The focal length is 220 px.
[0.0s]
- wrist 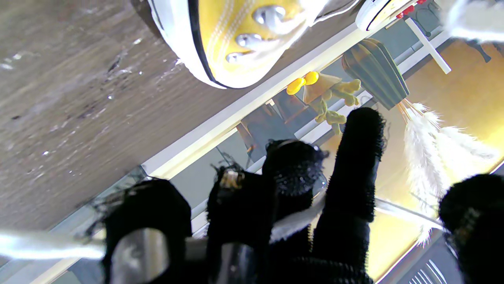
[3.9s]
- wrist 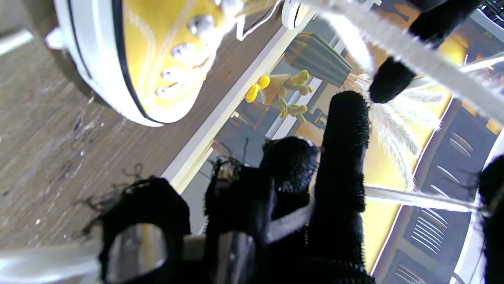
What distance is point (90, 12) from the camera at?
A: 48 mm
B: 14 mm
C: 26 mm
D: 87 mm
D
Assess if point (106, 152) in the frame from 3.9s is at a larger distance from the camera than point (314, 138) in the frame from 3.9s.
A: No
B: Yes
A
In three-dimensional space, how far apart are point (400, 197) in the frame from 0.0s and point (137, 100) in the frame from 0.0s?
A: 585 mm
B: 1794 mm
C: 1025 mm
A
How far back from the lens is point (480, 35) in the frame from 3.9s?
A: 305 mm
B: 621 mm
B
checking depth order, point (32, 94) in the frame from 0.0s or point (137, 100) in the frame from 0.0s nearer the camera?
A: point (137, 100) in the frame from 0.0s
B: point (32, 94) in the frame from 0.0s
B
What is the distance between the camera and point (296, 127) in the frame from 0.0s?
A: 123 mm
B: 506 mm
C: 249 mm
B
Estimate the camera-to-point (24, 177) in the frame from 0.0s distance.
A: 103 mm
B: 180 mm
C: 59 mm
B
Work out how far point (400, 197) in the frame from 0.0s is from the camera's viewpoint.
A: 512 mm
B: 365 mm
A
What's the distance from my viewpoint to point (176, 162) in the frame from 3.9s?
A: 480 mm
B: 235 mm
A
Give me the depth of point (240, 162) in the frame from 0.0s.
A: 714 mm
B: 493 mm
B
